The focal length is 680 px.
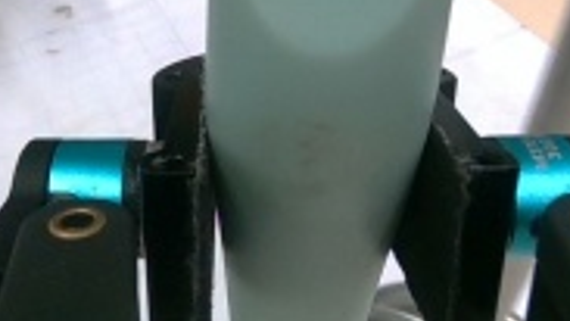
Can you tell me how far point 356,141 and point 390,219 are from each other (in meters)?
0.02

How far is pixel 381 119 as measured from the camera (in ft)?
0.26

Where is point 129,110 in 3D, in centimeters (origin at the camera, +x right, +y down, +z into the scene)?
(-12.0, -3.8, 51.0)

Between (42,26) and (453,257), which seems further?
(42,26)

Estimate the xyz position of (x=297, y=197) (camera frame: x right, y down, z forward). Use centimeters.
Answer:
(0.1, 0.5, 8.8)

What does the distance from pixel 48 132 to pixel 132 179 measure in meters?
0.44

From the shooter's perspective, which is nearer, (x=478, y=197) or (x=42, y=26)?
(x=478, y=197)

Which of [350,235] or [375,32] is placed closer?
[375,32]

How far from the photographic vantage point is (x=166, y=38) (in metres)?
0.56

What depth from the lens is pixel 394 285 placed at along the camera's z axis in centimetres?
40.6

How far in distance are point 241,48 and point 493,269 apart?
0.138 feet

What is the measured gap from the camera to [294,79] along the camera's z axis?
0.244 ft

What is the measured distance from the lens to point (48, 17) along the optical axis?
0.58 metres

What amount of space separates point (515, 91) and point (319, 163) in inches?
18.12

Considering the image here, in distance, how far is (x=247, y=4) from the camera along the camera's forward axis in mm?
71

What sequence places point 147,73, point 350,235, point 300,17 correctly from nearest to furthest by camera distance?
point 300,17 < point 350,235 < point 147,73

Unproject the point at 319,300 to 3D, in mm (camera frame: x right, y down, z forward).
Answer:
(5, 21, 106)

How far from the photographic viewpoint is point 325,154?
8.1 cm

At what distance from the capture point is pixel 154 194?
8.2cm

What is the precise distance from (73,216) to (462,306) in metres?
0.05

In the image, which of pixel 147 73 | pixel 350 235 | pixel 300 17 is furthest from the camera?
pixel 147 73

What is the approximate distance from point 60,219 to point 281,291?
4.2cm

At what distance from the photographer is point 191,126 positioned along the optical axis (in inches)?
3.59
